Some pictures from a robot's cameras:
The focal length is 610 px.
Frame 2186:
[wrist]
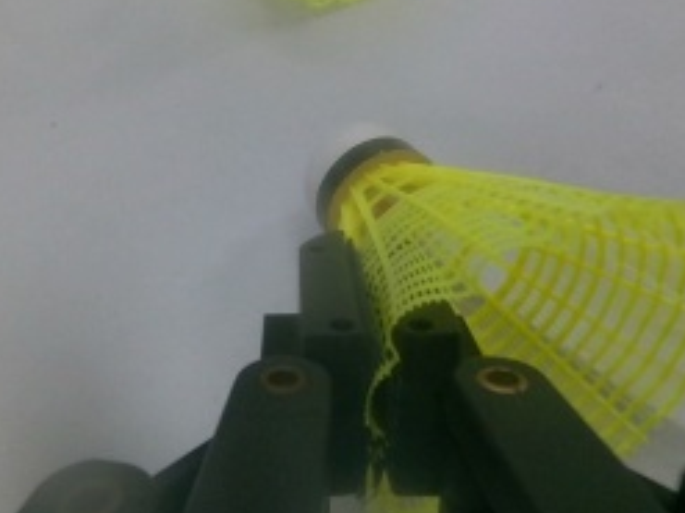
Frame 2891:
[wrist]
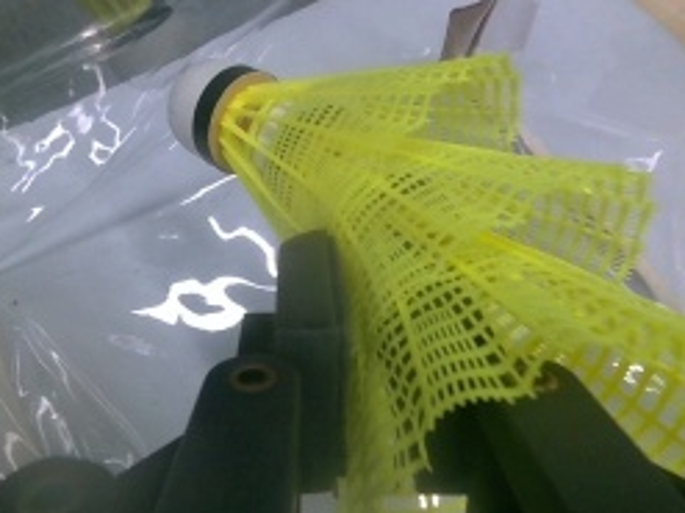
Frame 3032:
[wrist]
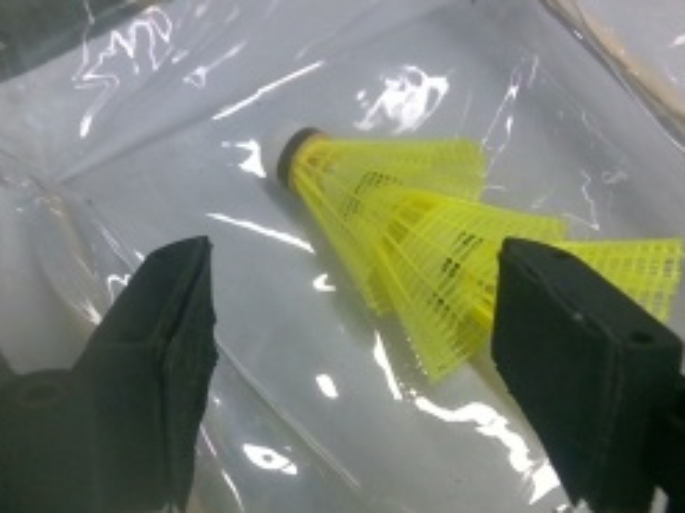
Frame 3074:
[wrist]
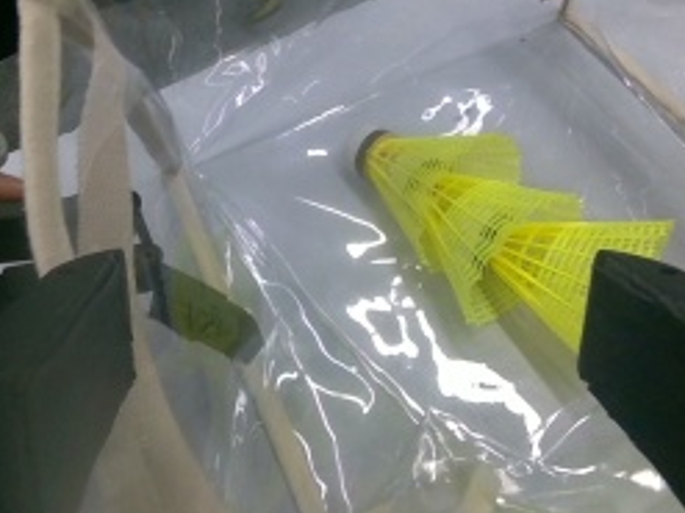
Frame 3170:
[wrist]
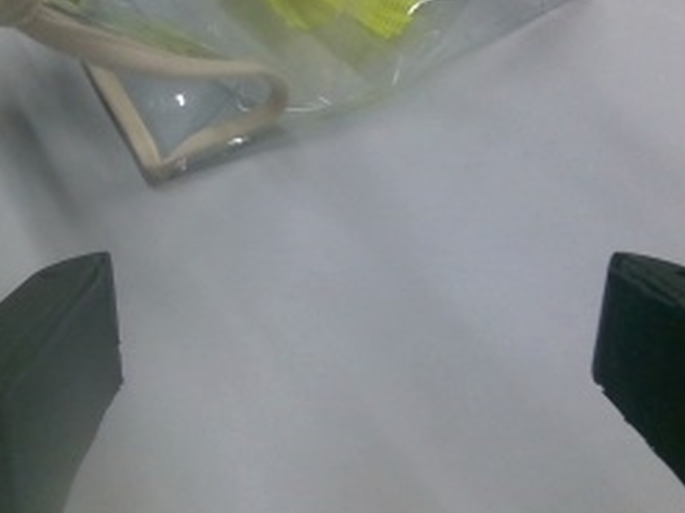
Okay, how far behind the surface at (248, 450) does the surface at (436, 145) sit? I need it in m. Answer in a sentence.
I'd say 0.067 metres.

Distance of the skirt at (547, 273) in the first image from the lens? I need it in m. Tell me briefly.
0.111 metres.

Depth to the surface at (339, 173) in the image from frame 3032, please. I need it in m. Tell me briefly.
Somewhere near 0.212 metres.

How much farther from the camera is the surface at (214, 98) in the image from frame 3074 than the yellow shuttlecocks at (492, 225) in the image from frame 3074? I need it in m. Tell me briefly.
About 0.095 metres further away.

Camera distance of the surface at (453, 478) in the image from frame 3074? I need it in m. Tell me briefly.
Close to 0.242 metres.

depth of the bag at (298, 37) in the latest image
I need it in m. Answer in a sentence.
It's 0.315 metres away.

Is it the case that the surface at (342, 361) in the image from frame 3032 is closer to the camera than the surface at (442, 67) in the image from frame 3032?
Yep

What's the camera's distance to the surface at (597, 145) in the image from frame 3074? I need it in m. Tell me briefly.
Somewhere near 0.308 metres.

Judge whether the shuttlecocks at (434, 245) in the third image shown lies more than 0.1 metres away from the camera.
Yep

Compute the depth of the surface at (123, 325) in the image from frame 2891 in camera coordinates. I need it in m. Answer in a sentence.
The surface at (123, 325) in the image from frame 2891 sits about 0.229 metres away.

